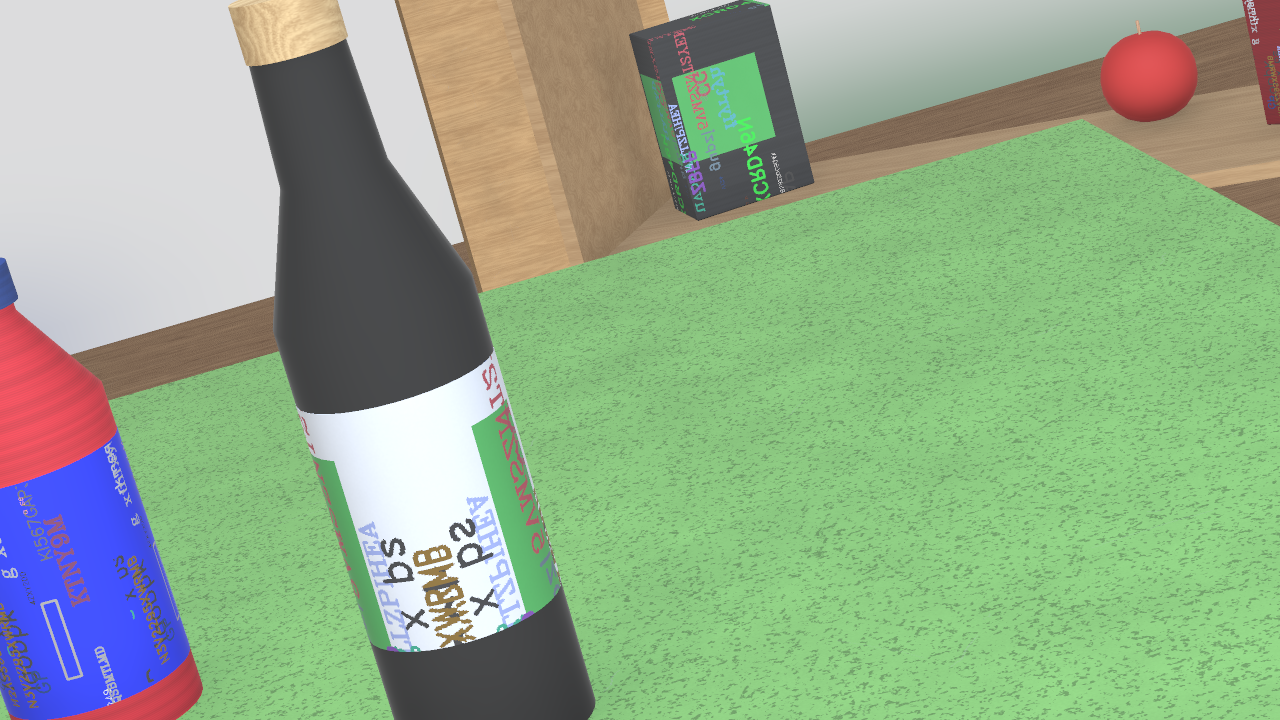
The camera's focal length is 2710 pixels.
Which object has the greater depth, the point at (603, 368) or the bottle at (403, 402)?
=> Given the point at (603, 368) and the bottle at (403, 402), the farther one from the lens is the point at (603, 368).
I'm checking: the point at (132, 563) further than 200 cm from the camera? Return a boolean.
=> false
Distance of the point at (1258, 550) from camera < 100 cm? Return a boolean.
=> true
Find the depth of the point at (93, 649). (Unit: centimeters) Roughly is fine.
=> From the look of it, the point at (93, 649) is 88 cm from the camera.
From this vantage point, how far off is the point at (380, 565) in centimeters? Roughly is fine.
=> From the viewpoint of this photo, the point at (380, 565) is 78 cm away.
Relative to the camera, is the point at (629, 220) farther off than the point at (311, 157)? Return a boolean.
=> true
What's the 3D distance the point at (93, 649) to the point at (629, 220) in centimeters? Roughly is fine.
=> Between the point at (93, 649) and the point at (629, 220), the distance is 124 cm.
